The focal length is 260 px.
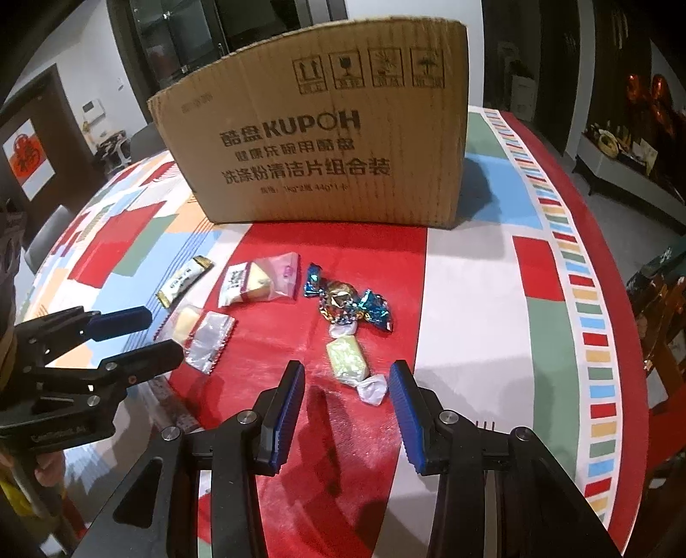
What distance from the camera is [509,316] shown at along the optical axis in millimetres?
141

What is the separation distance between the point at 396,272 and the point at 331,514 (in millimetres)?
149

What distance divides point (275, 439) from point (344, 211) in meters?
0.169

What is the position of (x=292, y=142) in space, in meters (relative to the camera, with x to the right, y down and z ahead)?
(-0.036, -0.101, 0.150)

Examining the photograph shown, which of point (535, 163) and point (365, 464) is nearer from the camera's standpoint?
point (365, 464)

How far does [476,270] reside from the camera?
164 mm

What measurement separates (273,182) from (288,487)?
7.93 inches

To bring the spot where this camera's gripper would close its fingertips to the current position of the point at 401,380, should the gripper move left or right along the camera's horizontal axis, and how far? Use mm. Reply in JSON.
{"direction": "right", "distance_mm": 21}

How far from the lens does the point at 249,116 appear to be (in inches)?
5.33

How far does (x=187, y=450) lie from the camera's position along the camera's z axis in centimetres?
6.2

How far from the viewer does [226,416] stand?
13.2 cm

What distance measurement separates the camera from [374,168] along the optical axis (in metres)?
0.157

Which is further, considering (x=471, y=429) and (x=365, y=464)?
(x=365, y=464)

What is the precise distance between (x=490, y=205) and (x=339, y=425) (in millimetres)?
211

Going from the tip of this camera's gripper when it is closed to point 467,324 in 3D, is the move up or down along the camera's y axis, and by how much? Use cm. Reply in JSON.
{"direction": "up", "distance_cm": 2.0}

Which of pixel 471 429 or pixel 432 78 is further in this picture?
pixel 432 78

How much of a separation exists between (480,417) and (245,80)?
233mm

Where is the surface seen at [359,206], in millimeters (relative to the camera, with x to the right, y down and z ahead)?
(9, -66, 189)

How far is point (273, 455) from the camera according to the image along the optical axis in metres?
0.066

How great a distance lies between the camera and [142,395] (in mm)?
129

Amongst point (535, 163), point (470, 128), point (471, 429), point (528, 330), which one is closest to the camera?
point (471, 429)

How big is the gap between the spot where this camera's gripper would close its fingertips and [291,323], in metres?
0.053

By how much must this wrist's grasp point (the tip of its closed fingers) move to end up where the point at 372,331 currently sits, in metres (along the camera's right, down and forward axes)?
(0.014, -0.016, 0.022)

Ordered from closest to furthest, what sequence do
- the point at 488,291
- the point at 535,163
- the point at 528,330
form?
the point at 528,330 < the point at 488,291 < the point at 535,163

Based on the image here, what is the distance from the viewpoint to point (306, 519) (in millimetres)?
95

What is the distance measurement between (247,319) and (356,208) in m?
0.113

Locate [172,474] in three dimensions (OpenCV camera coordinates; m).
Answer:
(-0.047, 0.048, 0.047)
